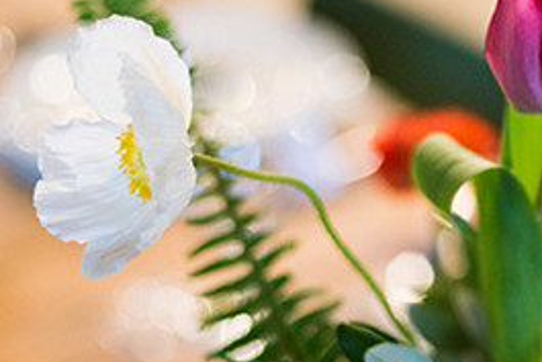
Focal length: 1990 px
Operator: I'd like the distance from the camera to the cream white flower at [119, 148].
Robot: 59.9 cm
Operator: What's the z-distance of pixel [264, 270] from the camera?
Robot: 68.3 cm
Operator: How far off is pixel [144, 221] from whoever took this picture?
Robot: 58.0 cm
Operator: From the camera, how far is pixel [170, 138]?
Robot: 57.2 cm
Operator: Camera-to-pixel [95, 154] range?
Robot: 59.6 cm
Operator: So how far is pixel [144, 221] from the cream white flower at [119, 148]?
Robot: 3.2 cm
